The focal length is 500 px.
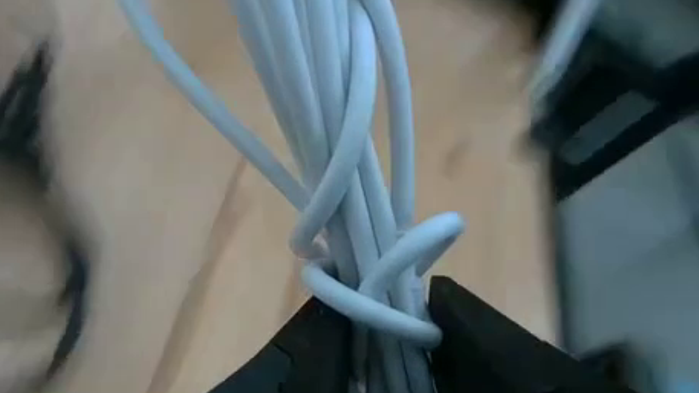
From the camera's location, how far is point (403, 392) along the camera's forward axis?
91mm

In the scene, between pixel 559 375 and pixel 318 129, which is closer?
pixel 559 375

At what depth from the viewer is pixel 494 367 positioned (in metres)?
0.066

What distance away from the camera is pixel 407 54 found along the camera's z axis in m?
0.435

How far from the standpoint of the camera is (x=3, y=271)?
0.209 m

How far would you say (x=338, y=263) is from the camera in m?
0.094

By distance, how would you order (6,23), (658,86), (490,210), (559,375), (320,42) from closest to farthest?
(559,375), (320,42), (6,23), (490,210), (658,86)

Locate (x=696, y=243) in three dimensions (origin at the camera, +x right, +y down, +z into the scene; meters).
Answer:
(1.299, 0.179, 1.857)

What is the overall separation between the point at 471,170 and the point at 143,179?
0.781ft

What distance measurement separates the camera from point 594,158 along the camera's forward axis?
0.654 metres

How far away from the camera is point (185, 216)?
0.261 m

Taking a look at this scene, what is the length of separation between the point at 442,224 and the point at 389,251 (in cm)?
1.1

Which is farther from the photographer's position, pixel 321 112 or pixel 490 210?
pixel 490 210

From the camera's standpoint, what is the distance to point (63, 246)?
0.225 metres

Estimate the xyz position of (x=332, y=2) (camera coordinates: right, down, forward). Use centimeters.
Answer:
(-0.3, -3.3, 8.6)

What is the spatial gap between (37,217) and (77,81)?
9.1 cm

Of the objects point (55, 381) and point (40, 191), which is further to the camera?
point (40, 191)

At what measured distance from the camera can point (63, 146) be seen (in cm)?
25.3

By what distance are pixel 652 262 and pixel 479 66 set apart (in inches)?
60.93

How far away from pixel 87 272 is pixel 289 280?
0.323 feet

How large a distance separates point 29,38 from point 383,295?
290mm

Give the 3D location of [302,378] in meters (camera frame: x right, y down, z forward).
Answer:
(-0.006, 0.024, 0.063)

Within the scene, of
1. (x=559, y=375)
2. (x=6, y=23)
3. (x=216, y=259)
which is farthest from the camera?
(x=6, y=23)
